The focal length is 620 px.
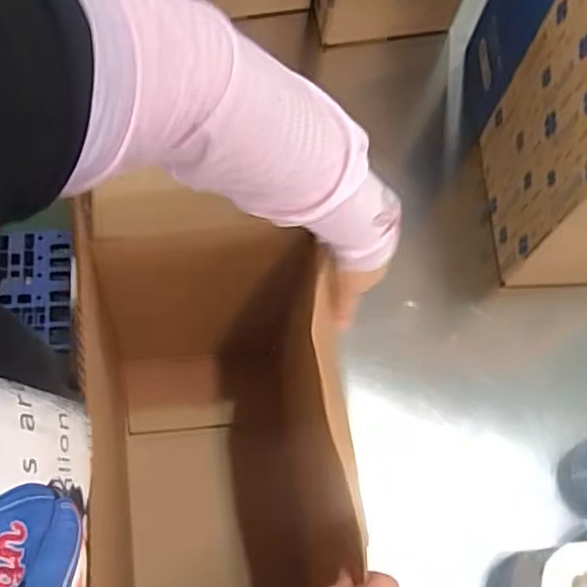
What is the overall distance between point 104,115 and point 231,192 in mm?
154

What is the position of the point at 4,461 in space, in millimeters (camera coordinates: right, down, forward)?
(-105, 61, 207)

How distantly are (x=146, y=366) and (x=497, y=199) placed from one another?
53.7cm

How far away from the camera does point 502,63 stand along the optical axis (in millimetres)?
968

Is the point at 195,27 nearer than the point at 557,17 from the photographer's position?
Yes

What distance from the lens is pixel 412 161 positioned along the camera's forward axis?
45.76 inches

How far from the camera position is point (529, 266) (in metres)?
0.859

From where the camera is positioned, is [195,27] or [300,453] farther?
[300,453]

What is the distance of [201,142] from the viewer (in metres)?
0.366

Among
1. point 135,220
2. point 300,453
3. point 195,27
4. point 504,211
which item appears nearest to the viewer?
point 195,27

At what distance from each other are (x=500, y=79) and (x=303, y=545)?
0.699m

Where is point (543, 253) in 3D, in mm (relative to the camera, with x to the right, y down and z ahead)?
(301, -39, 833)

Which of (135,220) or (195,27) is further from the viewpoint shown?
(135,220)

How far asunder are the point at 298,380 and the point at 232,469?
5.40 inches

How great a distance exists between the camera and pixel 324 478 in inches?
28.87

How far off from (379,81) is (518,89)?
1.025 ft

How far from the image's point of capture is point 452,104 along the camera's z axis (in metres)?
1.097

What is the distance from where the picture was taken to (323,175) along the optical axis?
17.11 inches

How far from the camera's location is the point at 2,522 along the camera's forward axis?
0.202 metres

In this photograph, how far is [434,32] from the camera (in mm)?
1070

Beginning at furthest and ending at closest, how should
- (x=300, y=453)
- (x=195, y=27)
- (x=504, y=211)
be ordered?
(x=504, y=211), (x=300, y=453), (x=195, y=27)

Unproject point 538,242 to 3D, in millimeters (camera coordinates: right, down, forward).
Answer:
(286, -51, 810)

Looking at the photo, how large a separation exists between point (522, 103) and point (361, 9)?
0.967 ft
